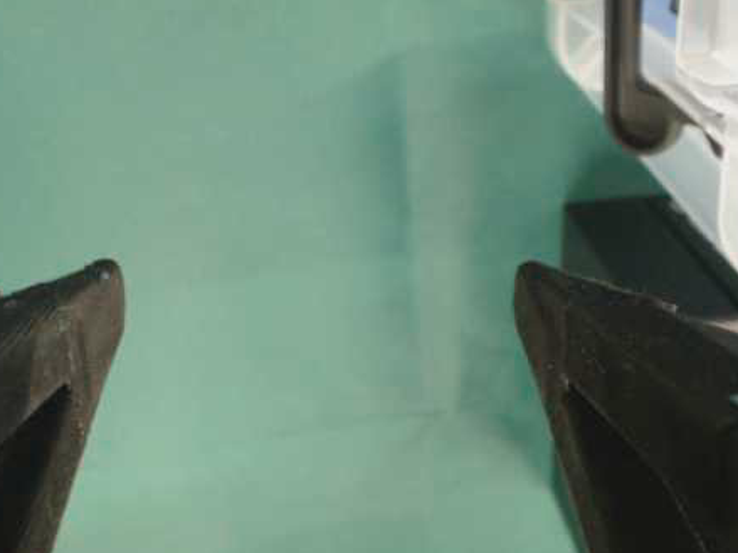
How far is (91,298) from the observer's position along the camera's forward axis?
147 mm

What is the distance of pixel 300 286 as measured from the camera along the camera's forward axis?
1.356 ft

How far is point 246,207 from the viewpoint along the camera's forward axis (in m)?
0.393

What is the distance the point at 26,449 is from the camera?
0.449ft

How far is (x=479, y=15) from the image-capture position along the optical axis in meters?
0.373

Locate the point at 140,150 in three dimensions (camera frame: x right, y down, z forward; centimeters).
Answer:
(-8.1, -4.5, 37.7)

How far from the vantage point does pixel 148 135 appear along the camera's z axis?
1.228ft

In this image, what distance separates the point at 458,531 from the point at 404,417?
7.1cm

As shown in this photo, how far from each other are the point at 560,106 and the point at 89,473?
240 mm

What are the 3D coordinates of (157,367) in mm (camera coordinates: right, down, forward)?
(-84, 36, 422)

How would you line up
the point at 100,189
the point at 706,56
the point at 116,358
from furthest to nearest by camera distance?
the point at 116,358
the point at 100,189
the point at 706,56

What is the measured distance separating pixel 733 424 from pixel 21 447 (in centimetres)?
8.7

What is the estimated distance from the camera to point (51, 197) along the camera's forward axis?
38.0 centimetres

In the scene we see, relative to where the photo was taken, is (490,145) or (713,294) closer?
(713,294)

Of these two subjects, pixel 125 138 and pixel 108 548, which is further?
pixel 108 548

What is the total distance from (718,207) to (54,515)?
18.9 centimetres

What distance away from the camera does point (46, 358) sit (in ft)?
0.427

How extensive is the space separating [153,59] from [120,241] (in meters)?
0.071

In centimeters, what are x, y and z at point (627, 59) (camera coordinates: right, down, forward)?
(6.7, -5.7, 28.1)

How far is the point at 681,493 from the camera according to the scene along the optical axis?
10.6cm

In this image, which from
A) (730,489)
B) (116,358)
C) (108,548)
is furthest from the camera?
(108,548)

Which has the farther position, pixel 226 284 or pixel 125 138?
pixel 226 284

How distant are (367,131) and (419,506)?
18.0cm
